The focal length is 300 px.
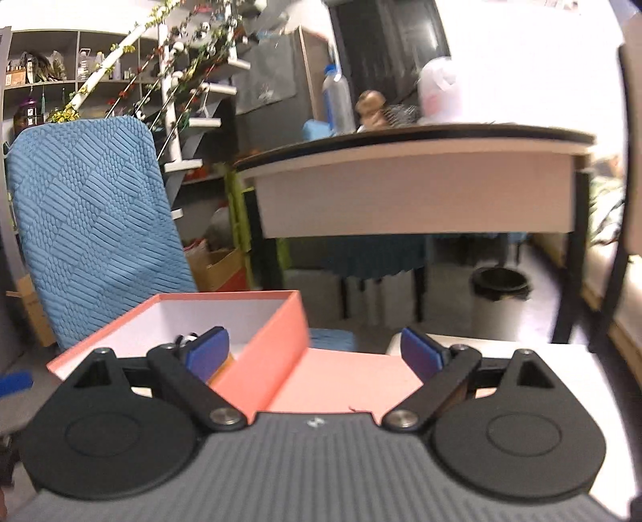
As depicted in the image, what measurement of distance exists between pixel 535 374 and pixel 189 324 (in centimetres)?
56.6

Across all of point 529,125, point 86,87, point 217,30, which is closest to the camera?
point 529,125

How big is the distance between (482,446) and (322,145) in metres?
0.461

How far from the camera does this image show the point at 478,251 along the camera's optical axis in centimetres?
168.4

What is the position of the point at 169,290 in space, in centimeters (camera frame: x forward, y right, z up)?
(57.1, -30.1, -6.0)

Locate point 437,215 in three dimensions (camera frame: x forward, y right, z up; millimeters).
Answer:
(492, 216, 80)

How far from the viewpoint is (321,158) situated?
464 millimetres

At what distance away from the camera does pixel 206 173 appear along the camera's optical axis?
90.99 inches

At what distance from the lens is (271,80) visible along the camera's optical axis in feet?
5.669

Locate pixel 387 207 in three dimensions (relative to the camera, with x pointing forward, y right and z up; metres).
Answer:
(0.527, 0.132, 0.097)

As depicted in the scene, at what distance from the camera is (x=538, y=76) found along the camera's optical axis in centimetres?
139.8

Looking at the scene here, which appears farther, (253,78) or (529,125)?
(253,78)

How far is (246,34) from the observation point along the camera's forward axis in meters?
1.671

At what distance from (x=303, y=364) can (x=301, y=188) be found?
343 mm

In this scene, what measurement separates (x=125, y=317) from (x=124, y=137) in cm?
36.1

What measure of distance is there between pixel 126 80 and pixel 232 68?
0.761 m

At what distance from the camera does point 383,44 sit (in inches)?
74.26

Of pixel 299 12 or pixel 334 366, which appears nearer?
pixel 334 366

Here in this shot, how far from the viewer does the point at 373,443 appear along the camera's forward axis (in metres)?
0.048

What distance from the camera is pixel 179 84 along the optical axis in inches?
45.11

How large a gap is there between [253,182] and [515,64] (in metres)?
2.180

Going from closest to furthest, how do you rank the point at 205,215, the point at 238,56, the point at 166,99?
the point at 166,99
the point at 238,56
the point at 205,215

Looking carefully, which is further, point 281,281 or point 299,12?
point 299,12
